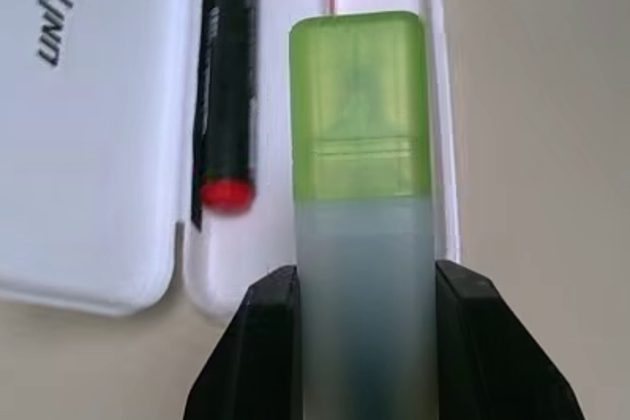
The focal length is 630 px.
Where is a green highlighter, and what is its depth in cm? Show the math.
Position in the image: (357, 67)
Edges: (300, 275), (434, 270)
Apparent size = √((434 - 300)² + (275 - 270)²) = 134 px
True size ≈ 2.3 cm
Depth = focal length · true size / apparent size = 630 · 2.3 / 134 = 10.8 cm
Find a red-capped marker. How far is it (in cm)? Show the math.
Position in the image: (228, 161)
Edges: (208, 56), (255, 57)
Apparent size = √((255 - 208)² + (57 - 56)²) = 47 px
True size ≈ 1.6 cm
Depth = focal length · true size / apparent size = 630 · 1.6 / 47 = 21.4 cm
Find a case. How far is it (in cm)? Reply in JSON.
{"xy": [21, 166], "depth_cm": 16.5}
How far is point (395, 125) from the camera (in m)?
0.11
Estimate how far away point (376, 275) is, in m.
0.11
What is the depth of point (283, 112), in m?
0.22
